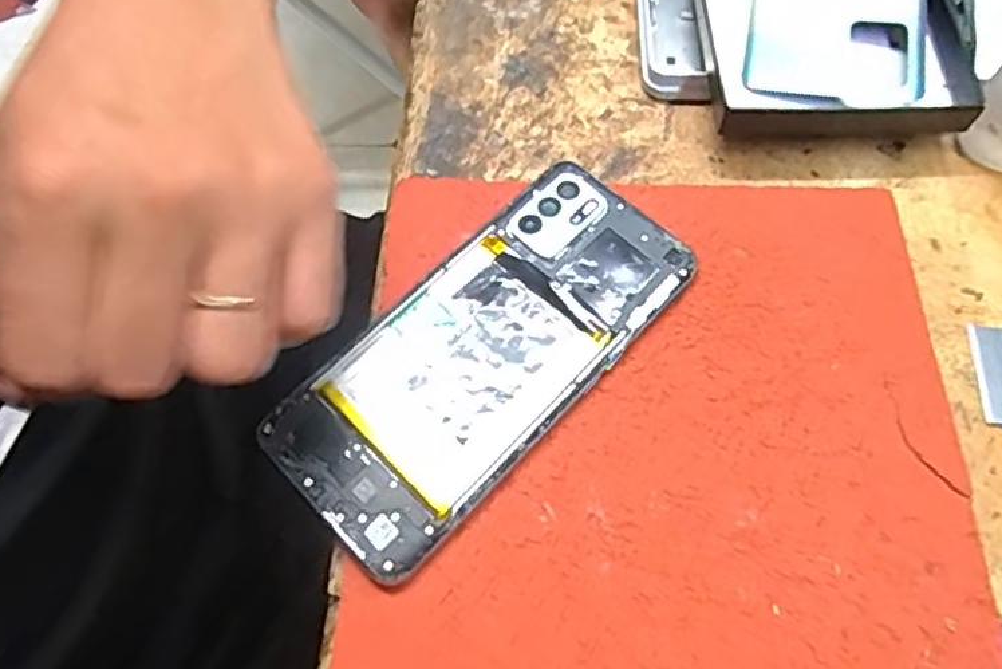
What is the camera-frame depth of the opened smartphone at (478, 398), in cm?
28.2
